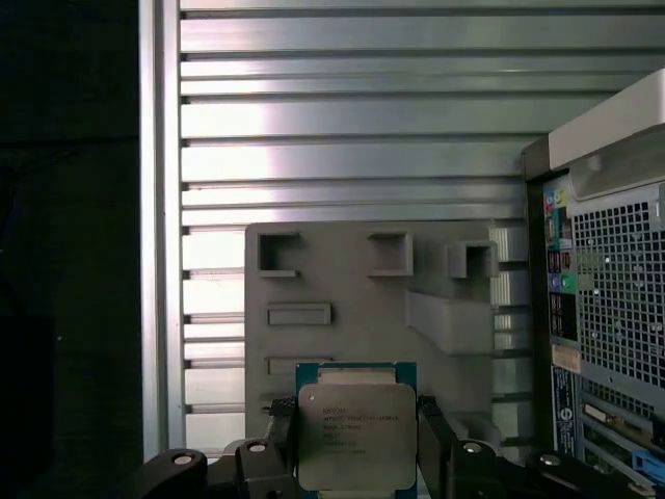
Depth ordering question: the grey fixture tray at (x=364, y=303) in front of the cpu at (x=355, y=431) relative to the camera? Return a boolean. false
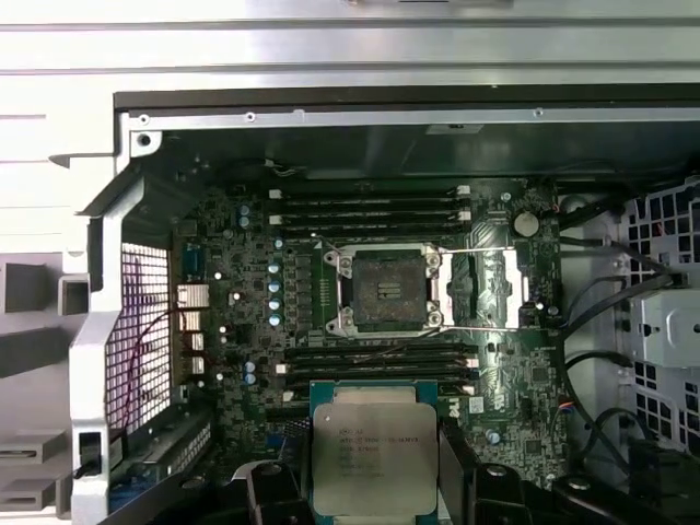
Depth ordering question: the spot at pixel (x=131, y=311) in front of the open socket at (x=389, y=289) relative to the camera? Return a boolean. true
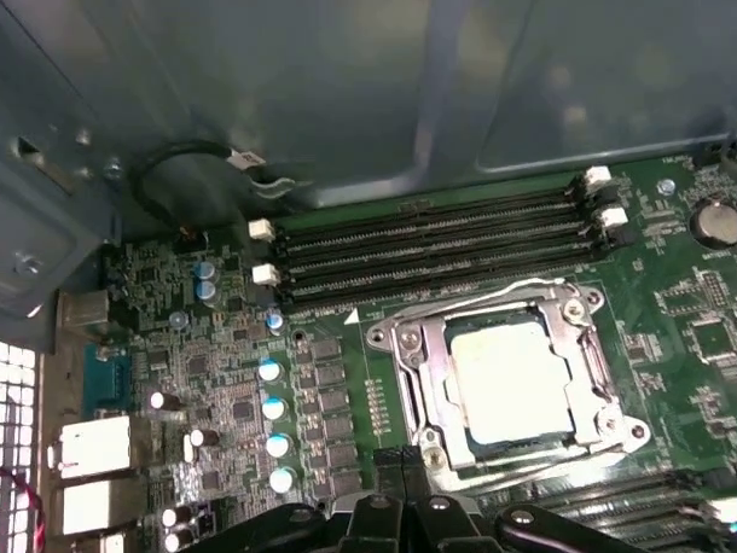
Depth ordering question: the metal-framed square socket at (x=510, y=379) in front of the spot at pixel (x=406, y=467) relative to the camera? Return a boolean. false
